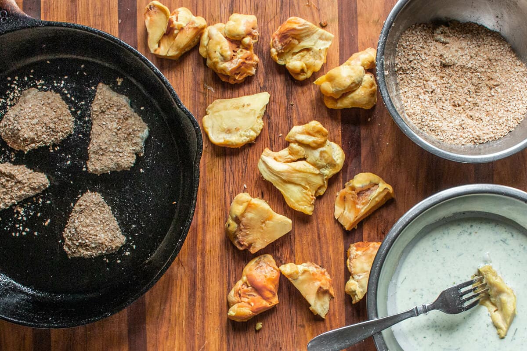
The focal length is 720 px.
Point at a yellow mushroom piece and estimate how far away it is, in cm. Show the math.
Pixel: (302, 166)
Edge pixels: (284, 198), (324, 128)
Span in pixels = √((324 - 284)² + (198 - 128)²) = 81 px
Real span ≈ 7.4 cm
Distance = focal length · real span / span in pixels = 720 · 7.4 / 81 = 65.8 cm
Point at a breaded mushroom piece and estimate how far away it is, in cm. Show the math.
Pixel: (114, 132)
Edge pixels: (114, 91), (114, 169)
Span in pixels = 169 - 91 = 78 px
Real span ≈ 7.1 cm
Distance = focal length · real span / span in pixels = 720 · 7.1 / 78 = 65.5 cm
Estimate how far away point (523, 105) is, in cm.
63.8
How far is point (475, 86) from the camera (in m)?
0.643
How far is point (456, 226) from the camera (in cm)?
63.1
